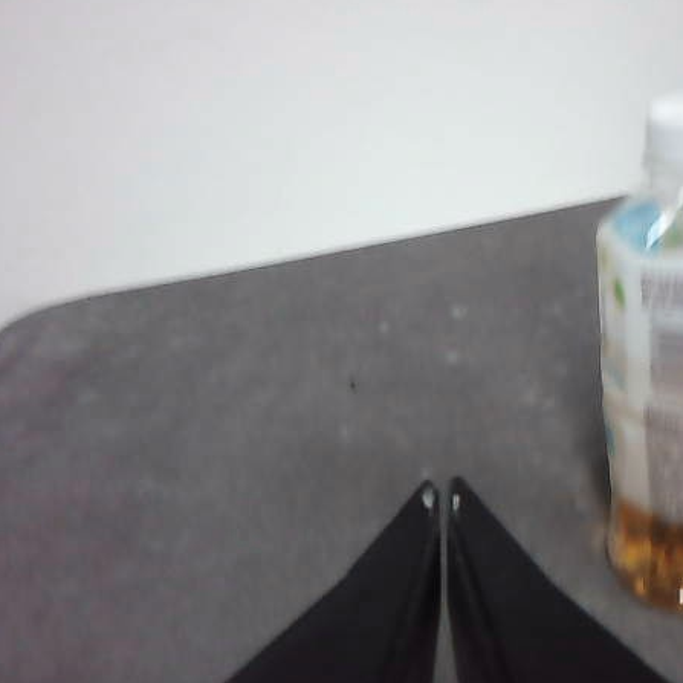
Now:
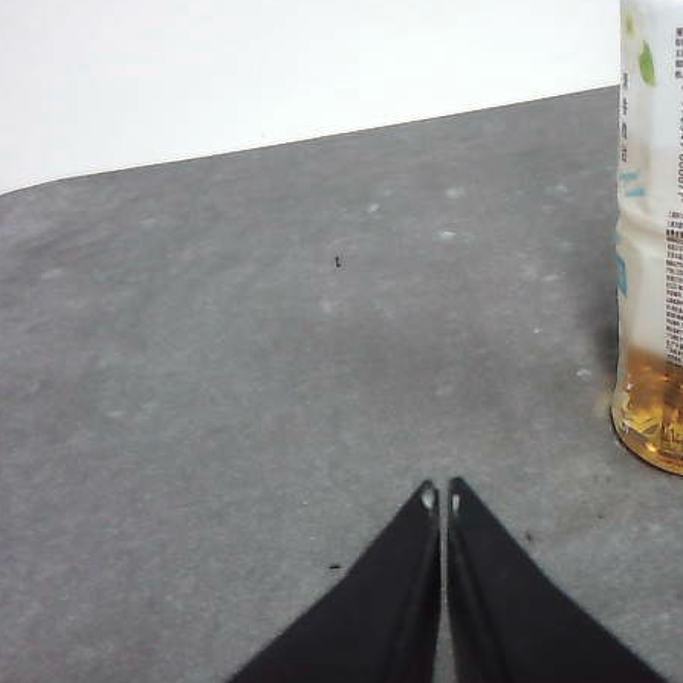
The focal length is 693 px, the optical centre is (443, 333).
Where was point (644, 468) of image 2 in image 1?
[636, 602]
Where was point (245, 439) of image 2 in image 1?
[275, 572]
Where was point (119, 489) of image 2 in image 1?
[163, 624]
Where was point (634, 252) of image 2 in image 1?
[619, 426]
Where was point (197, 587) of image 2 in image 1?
out of view
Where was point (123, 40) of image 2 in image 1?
[153, 172]
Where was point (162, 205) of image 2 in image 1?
[188, 323]
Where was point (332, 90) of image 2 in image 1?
[344, 211]
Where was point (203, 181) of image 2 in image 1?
[225, 297]
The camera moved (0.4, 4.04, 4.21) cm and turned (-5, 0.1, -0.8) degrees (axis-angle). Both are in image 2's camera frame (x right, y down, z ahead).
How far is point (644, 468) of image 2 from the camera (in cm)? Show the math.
Match in image 1: (636, 602)
Lens distortion: small
Without the rotation = (636, 602) rotated by (5, -0.1, 0.8) degrees = (626, 537)
Shift in y = 537 - 468 = 69 px
Pixels from centre = 537 - 333 = 204 px
Depth = (focal length * move down - pixels from centre * move ahead) / shift = (693 * 4.04 - 204 * 4.21) / 69 = (2799.72 - 858.84) / 69 = 1940.88 / 69 = 28.1 cm
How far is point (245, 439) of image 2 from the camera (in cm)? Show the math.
Match in image 1: (275, 572)
Lens distortion: small
Without the rotation = (275, 572) rotated by (5, -0.1, 0.8) degrees = (275, 504)
Shift in y = 504 - 439 = 65 px
Pixels from centre = 504 - 333 = 171 px
Depth = (focal length * move down - pixels from centre * move ahead) / shift = (693 * 4.04 - 171 * 4.21) / 65 = (2799.72 - 719.91) / 65 = 2079.81 / 65 = 32.0 cm
